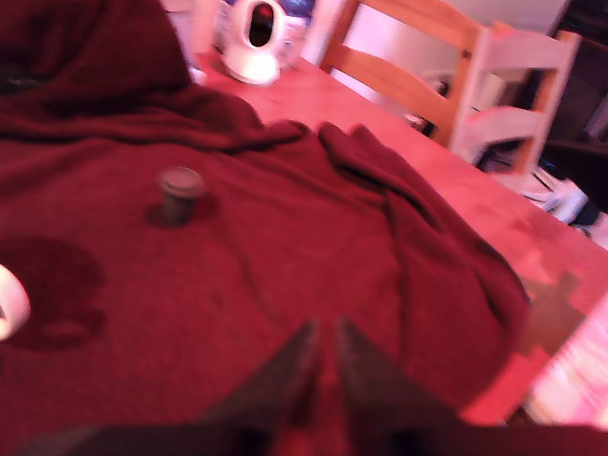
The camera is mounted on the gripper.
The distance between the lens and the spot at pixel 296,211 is 0.471 meters.
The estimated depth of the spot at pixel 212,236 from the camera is 0.408 meters.
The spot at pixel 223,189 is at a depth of 0.464 meters.
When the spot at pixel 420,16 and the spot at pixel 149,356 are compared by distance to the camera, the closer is the spot at pixel 149,356.
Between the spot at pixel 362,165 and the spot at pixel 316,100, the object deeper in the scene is the spot at pixel 316,100.
